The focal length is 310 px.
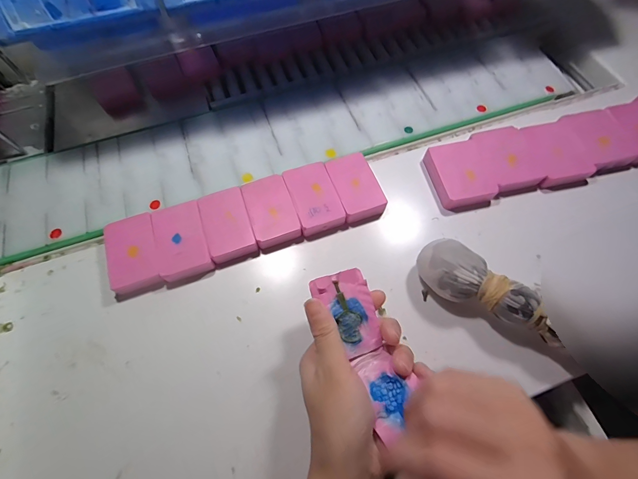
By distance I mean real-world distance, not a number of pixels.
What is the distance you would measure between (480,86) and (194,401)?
45.7 centimetres

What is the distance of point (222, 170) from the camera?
1.087 ft

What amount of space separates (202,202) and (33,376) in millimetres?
198

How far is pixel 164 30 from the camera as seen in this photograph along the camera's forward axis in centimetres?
26.7

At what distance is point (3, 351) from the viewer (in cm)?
27.3

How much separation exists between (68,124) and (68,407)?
315 mm

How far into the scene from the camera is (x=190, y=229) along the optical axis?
0.969ft

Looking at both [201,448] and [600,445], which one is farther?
[201,448]

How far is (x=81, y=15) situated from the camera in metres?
0.229

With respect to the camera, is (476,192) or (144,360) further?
(476,192)

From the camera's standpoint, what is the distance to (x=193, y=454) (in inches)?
9.79

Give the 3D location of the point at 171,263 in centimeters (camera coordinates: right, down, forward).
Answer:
(-13.3, 2.1, 28.2)

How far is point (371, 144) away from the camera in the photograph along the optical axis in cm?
35.0

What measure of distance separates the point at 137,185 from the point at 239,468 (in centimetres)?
27.7

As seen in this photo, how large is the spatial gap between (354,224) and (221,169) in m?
0.153

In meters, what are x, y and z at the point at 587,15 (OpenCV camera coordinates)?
(0.380, -0.318, 0.437)

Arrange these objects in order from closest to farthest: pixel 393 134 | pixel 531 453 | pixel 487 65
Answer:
1. pixel 531 453
2. pixel 393 134
3. pixel 487 65

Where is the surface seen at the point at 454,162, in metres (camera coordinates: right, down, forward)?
(0.141, -0.081, 0.327)

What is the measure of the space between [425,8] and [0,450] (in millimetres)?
642

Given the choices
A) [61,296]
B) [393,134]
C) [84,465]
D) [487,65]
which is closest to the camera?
[84,465]

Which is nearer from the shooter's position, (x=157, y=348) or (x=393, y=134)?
(x=157, y=348)

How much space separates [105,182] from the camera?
0.327 meters

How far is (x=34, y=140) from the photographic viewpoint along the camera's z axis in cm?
35.4
